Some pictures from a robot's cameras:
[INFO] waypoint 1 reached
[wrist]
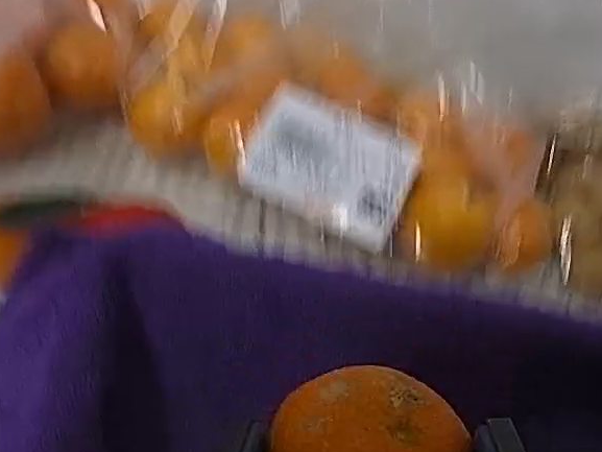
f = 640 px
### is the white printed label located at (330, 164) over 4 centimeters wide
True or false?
True.

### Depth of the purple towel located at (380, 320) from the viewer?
About 18.2 centimeters.

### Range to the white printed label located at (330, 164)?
About 22.8 centimeters.

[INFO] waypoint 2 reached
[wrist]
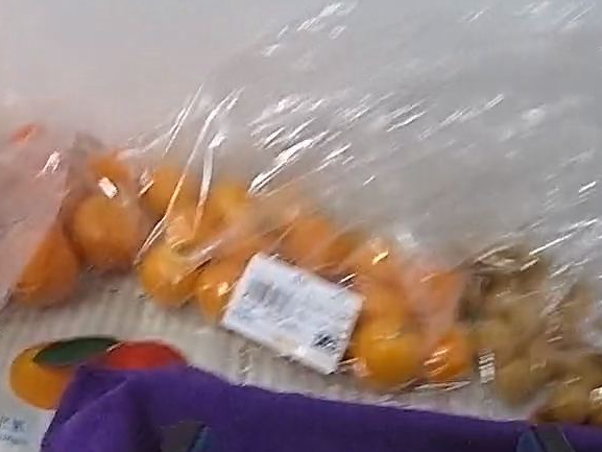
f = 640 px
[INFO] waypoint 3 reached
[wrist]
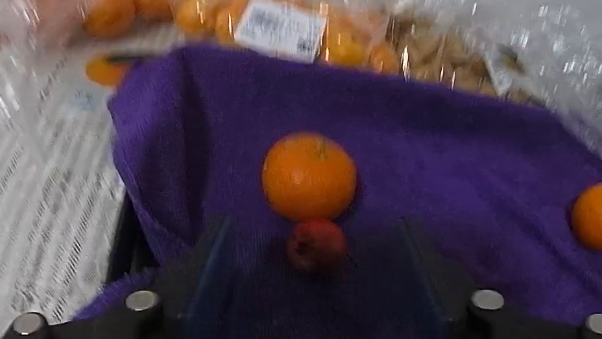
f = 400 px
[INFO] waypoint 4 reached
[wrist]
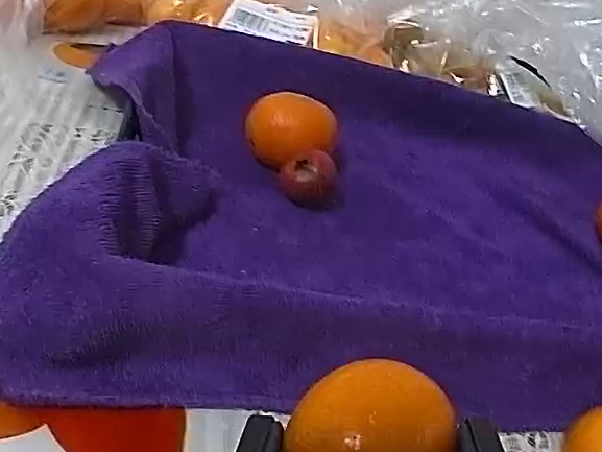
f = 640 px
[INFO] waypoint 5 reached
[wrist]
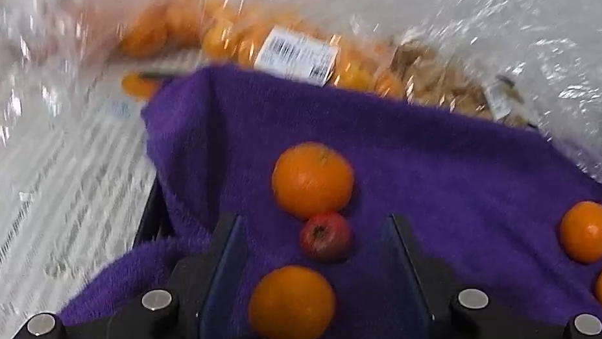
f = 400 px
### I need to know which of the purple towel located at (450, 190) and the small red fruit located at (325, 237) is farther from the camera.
The purple towel.

